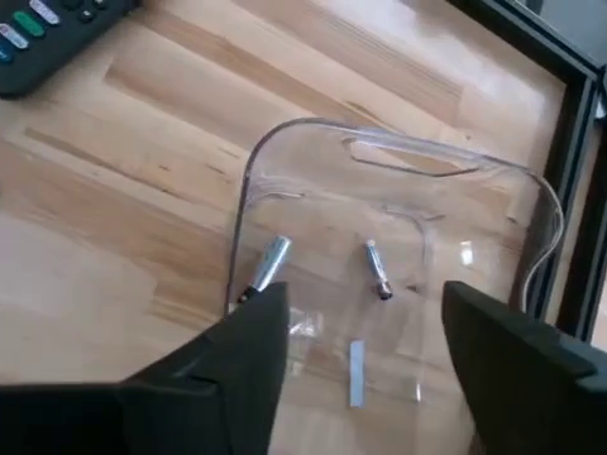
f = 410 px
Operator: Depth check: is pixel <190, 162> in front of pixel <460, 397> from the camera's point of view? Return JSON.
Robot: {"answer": true}
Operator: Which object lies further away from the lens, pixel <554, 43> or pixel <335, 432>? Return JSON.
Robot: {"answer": "pixel <554, 43>"}
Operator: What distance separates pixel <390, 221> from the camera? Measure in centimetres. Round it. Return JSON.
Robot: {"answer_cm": 30}
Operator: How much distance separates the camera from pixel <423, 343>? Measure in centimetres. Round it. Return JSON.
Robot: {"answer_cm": 30}
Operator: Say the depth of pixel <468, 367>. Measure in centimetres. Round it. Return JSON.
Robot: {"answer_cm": 9}
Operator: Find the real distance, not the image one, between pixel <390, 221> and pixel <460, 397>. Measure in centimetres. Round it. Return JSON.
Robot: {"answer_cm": 15}
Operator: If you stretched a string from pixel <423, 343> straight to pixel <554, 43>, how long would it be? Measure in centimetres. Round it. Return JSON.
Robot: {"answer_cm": 29}
